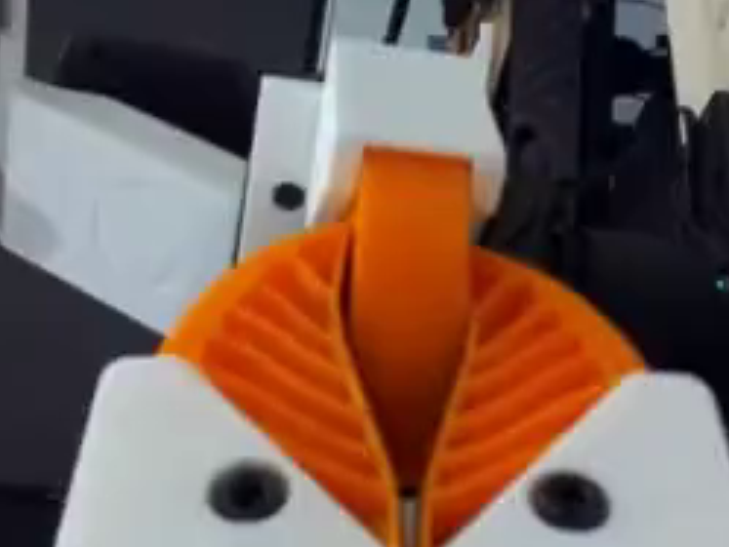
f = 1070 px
(1) Estimate the real-world distance between the spot at pixel (74, 264) and the spot at pixel (180, 244).
Solution: Roughly 43 mm.
(2) Which is closer: the spot at pixel (707, 136), the spot at pixel (74, 264)?
Solution: Should be the spot at pixel (74, 264).
(3) Estimate how far from the lens the spot at pixel (636, 1) is.
Solution: Around 809 mm.
(4) What's the distance from my viewpoint to the spot at pixel (191, 191)?
Solution: I'd say 300 mm.
(5) i need the depth for the spot at pixel (180, 244)
Solution: 307 mm from the camera.
(6) What depth does the camera see the spot at pixel (115, 42) at?
Solution: 350 mm or so.
(7) what depth is the spot at pixel (625, 115) at
Solution: Somewhere near 809 mm.
